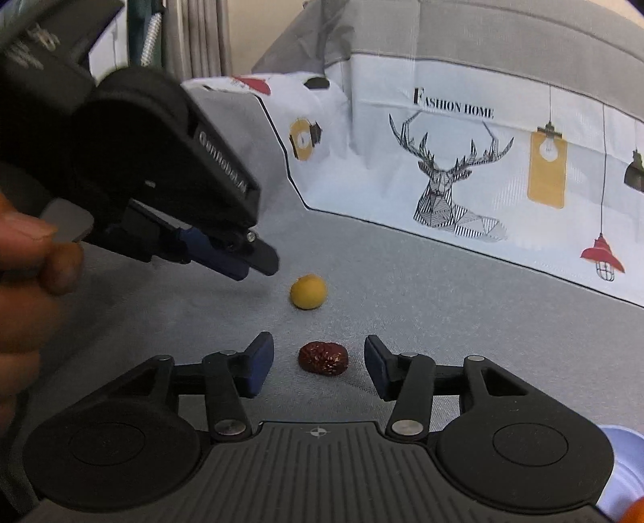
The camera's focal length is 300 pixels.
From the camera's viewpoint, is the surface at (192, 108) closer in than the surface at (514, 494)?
No
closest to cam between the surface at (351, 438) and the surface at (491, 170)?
The surface at (351, 438)
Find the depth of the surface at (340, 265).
29.2 centimeters
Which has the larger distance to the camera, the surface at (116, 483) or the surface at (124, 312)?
The surface at (124, 312)
